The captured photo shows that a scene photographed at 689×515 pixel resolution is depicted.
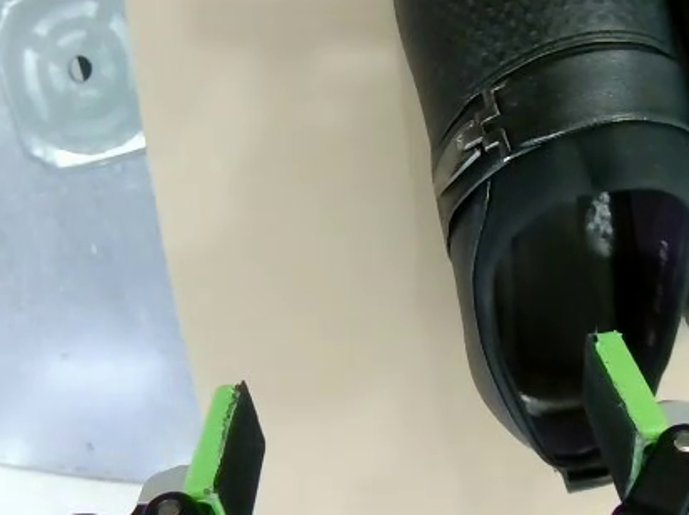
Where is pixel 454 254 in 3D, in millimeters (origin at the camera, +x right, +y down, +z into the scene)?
(36, -1, 193)

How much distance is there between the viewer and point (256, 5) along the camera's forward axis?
223 millimetres

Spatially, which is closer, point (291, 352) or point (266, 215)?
point (266, 215)

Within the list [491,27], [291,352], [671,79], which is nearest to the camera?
[671,79]

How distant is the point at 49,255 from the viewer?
4.319 ft

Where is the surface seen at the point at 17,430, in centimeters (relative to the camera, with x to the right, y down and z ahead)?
(-96.4, 53.1, 157.4)

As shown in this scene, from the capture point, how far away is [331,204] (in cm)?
25.4

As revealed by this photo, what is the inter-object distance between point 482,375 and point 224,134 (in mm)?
140

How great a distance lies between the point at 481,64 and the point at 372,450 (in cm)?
21.1

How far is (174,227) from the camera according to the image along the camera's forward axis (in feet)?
0.86

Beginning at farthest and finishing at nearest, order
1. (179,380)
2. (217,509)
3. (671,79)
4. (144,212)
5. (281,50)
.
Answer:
1. (179,380)
2. (144,212)
3. (281,50)
4. (671,79)
5. (217,509)

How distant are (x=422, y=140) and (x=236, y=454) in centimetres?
15.8

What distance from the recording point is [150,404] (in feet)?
4.83

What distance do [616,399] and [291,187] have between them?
0.17 m

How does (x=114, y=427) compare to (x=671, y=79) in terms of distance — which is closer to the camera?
(x=671, y=79)

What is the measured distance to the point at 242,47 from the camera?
229 millimetres

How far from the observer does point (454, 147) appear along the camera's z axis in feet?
0.58

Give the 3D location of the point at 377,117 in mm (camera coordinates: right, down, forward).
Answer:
(14, -56, 238)

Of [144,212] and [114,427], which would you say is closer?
[144,212]

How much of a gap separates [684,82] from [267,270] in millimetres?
186

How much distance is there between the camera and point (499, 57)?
163 millimetres

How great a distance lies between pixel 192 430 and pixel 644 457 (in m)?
1.53

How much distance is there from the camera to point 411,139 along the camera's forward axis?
0.24 metres
